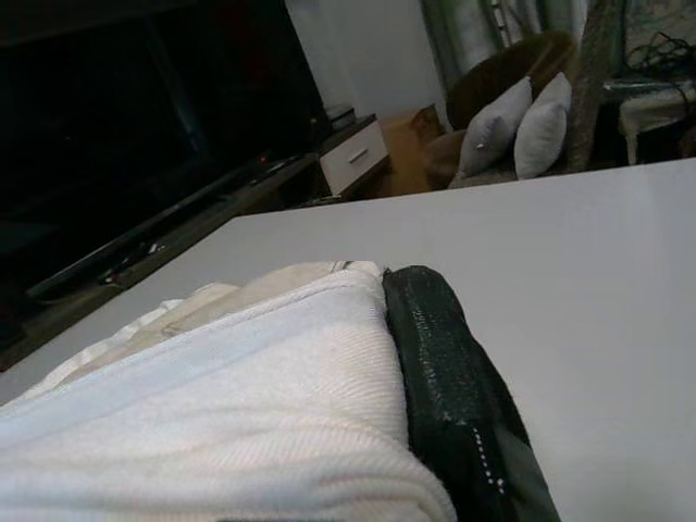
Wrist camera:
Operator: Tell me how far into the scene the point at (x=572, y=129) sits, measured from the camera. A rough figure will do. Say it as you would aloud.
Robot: One hundred twenty-one centimetres.
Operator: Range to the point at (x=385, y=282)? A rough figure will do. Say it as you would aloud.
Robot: Nine centimetres.
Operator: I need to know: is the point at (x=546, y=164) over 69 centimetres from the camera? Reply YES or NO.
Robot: YES.
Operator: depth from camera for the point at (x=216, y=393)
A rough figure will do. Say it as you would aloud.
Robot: Seven centimetres.
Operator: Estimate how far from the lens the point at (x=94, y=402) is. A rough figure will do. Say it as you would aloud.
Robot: Nine centimetres.
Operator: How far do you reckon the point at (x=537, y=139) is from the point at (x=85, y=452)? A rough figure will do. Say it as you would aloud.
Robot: One hundred thirty-seven centimetres.
